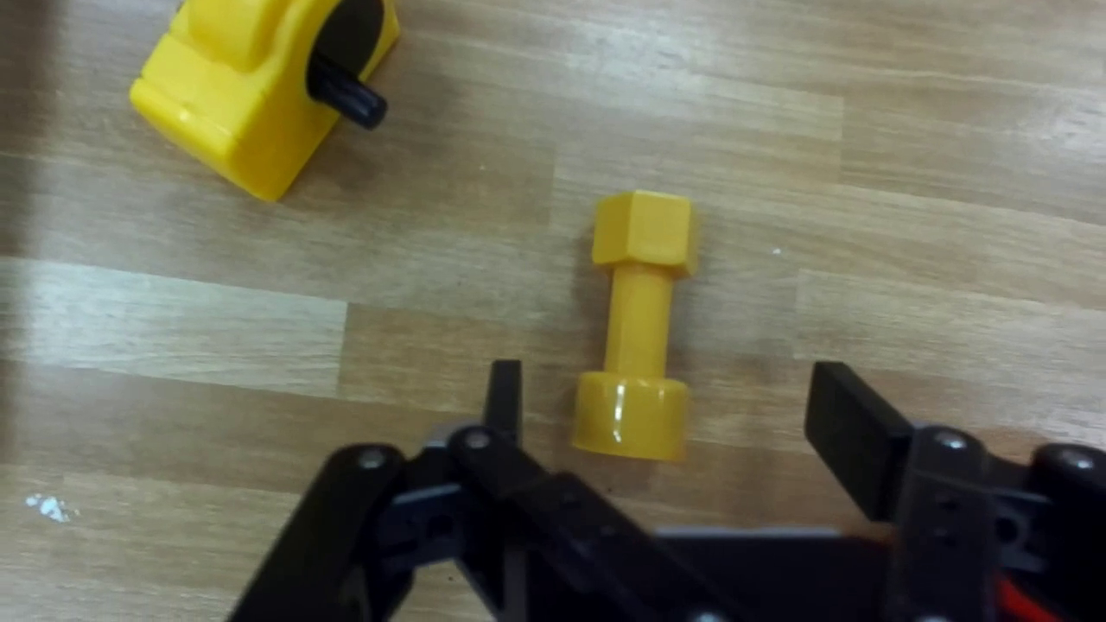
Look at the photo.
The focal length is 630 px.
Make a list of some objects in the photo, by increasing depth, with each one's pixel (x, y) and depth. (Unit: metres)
yellow plastic toy: [251, 89], 0.137 m
yellow plastic toy: [648, 241], 0.159 m

